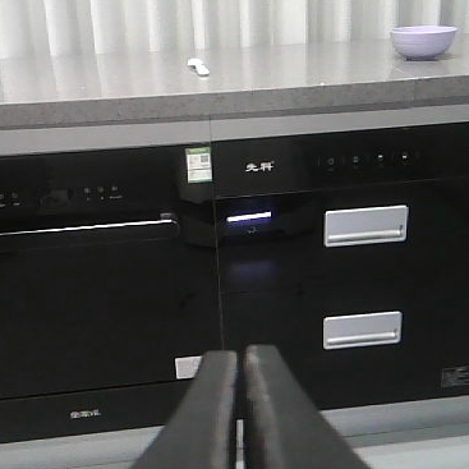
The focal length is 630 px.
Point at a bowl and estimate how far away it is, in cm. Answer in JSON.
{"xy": [413, 41], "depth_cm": 127.5}
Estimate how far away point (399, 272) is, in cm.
128.7
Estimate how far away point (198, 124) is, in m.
1.12
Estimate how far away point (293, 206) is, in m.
1.21
